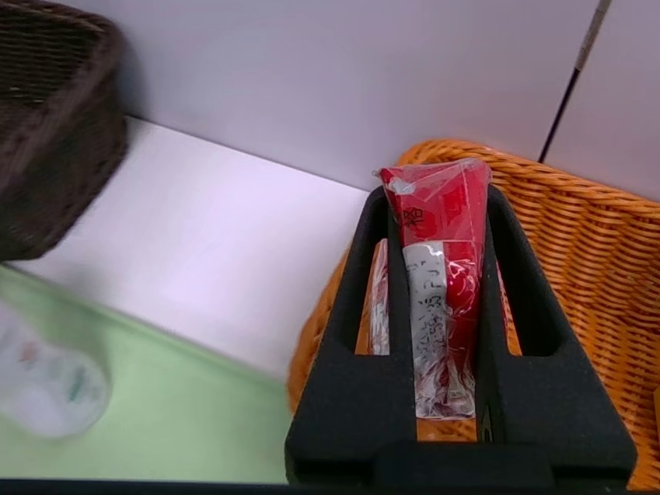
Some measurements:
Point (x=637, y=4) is 20.2 cm above the table.
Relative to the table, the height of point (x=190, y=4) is 14.1 cm.
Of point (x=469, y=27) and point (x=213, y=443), point (x=213, y=443) is lower.
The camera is 32.7 cm above the table.
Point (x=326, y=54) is 12.9 cm above the table.
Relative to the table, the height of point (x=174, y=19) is 12.5 cm.
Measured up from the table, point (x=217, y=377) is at 0.0 cm.
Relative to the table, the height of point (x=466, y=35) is 16.6 cm.
